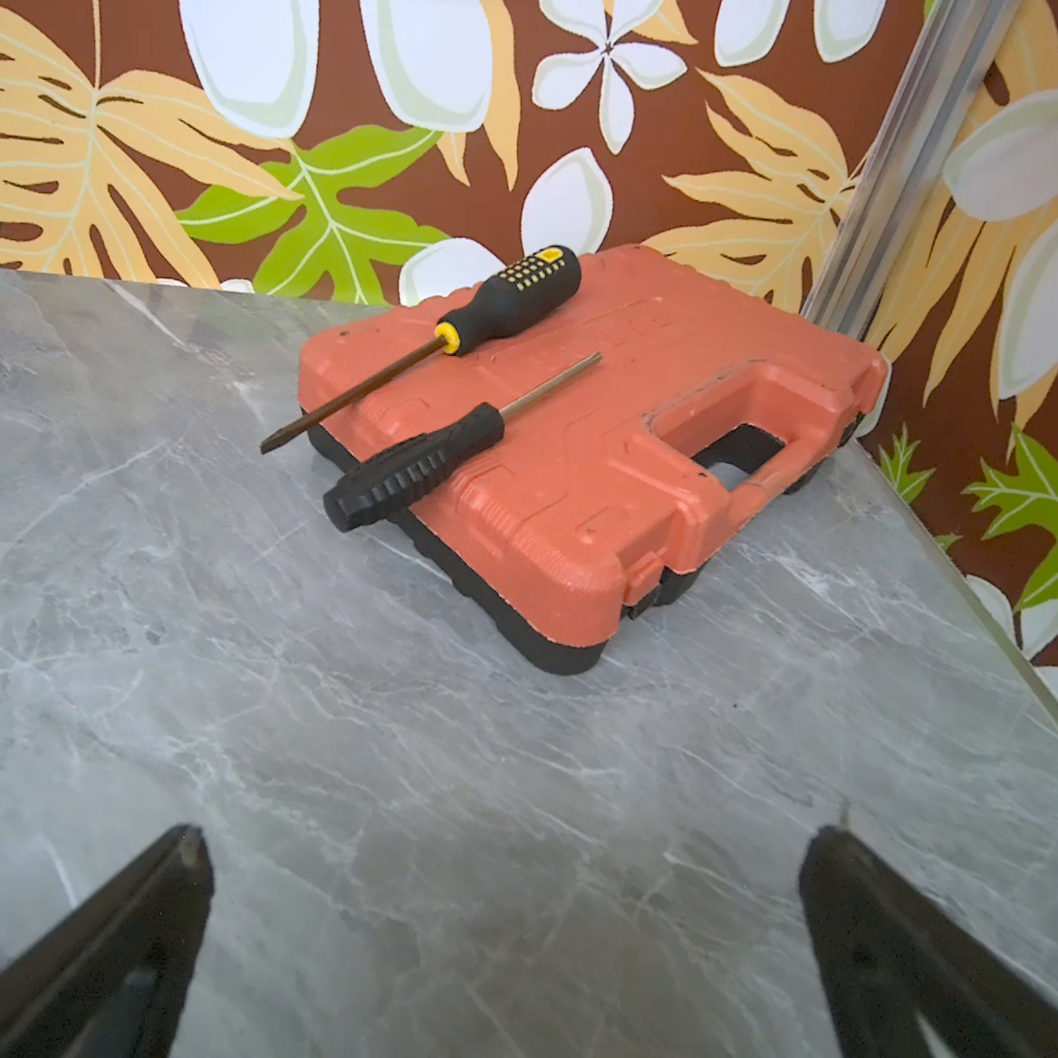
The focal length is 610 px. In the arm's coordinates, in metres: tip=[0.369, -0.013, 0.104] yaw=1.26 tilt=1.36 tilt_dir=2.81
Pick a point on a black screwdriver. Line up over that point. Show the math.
Black screwdriver: at (418, 463)
Going straight down, the gripper lands at: (468, 1039)
Error right in the picture: about -0.028 m
Error up in the picture: about 0.127 m
Picture right, in the arm's axes = (cos(yaw), sin(yaw)) = (cos(1.26), sin(1.26)) = (0.306, 0.952)
Picture up, in the arm's axes = (-sin(yaw), cos(yaw)) = (-0.952, 0.306)
Move = error right * picture right + error up * picture up = -0.028 * (0.306, 0.952) + 0.127 * (-0.952, 0.306) = (-0.129, 0.012) m
Goal = tip + move = (0.369, -0.013) + (-0.129, 0.012) = (0.240, -0.001) m
Distance to move = sqrt((-0.129)^2 + 0.012^2) = 0.130 m
Lined up before moving (within 0.02 m)? 0.130 >= 0.02, so no
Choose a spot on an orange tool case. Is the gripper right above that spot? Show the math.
Orange tool case: at (581, 520)
Going straight down, the gripper lands at: (468, 1039)
Error right in the picture: about 0.029 m
Error up in the picture: about 0.122 m
Picture right, in the arm's axes = (cos(yaw), sin(yaw)) = (cos(1.26), sin(1.26)) = (0.306, 0.952)
Picture up, in the arm's axes = (-sin(yaw), cos(yaw)) = (-0.952, 0.306)
Move = error right * picture right + error up * picture up = 0.029 * (0.306, 0.952) + 0.122 * (-0.952, 0.306) = (-0.107, 0.065) m
Goal = tip + move = (0.369, -0.013) + (-0.107, 0.065) = (0.262, 0.052) m
Distance to move = sqrt((-0.107)^2 + 0.065^2) = 0.125 m
Lined up (within 0.02 m)? 0.125 >= 0.02, so no
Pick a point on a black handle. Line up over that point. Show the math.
Black handle: at (533, 285)
Going straight down, the gripper lands at: (468, 1039)
Error right in the picture: about 0.012 m
Error up in the picture: about 0.256 m
Picture right, in the arm's axes = (cos(yaw), sin(yaw)) = (cos(1.26), sin(1.26)) = (0.306, 0.952)
Picture up, in the arm's axes = (-sin(yaw), cos(yaw)) = (-0.952, 0.306)
Move = error right * picture right + error up * picture up = 0.012 * (0.306, 0.952) + 0.256 * (-0.952, 0.306) = (-0.240, 0.090) m
Goal = tip + move = (0.369, -0.013) + (-0.240, 0.090) = (0.129, 0.077) m
Distance to move = sqrt((-0.240)^2 + 0.090^2) = 0.256 m
Lined up before moving (within 0.02 m)? 0.256 >= 0.02, so no
